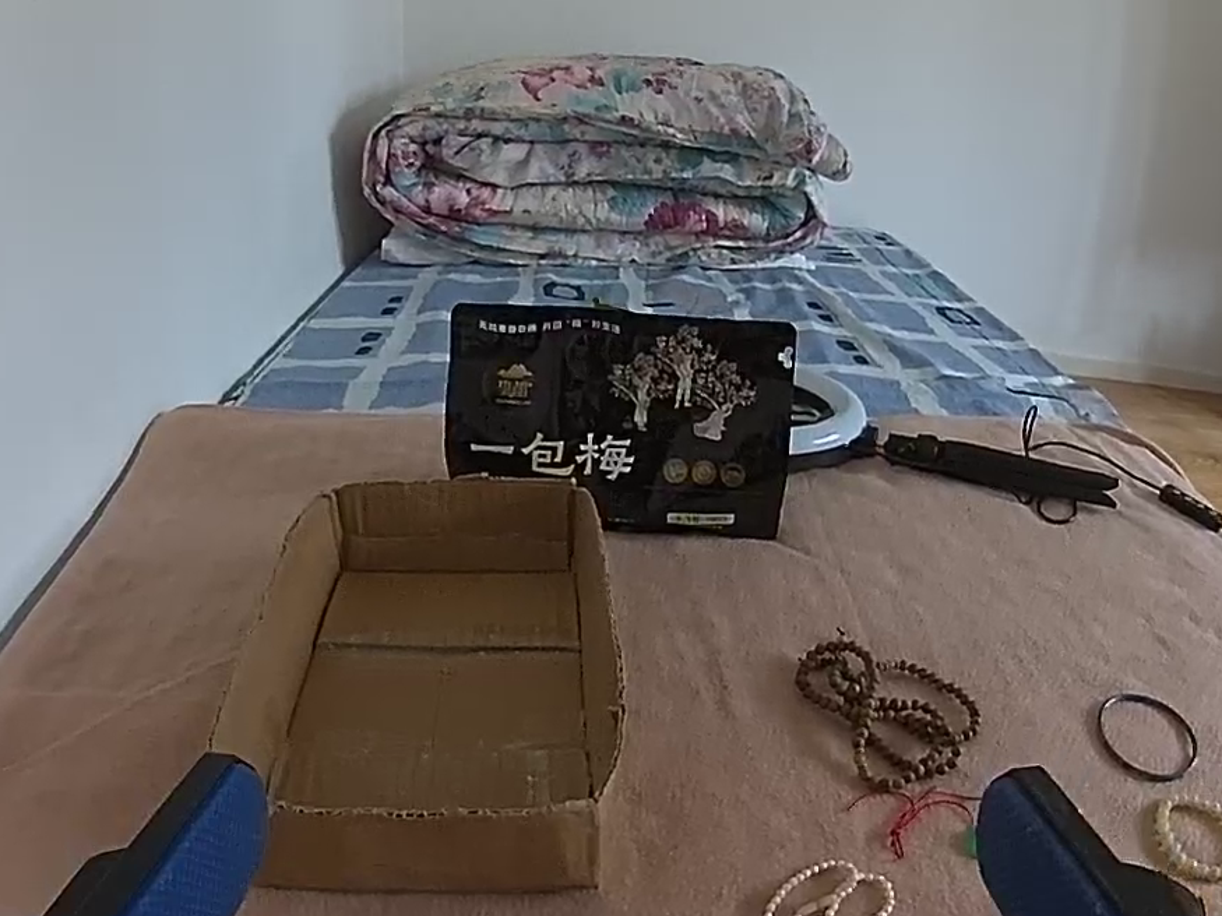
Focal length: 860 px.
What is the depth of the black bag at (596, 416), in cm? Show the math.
Physical size ~ 23.4 cm
Opposite edges: (446, 405), (788, 432)
Size in pixels = sqrt((788 - 446)**2 + (432 - 405)**2) = 343 px
Distance from the camera = focal length * physical size / size in pixels = 860 * 23.4 / 343 = 58.7 cm
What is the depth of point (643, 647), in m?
0.497
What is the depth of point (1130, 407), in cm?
177.6
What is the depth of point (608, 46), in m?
1.551
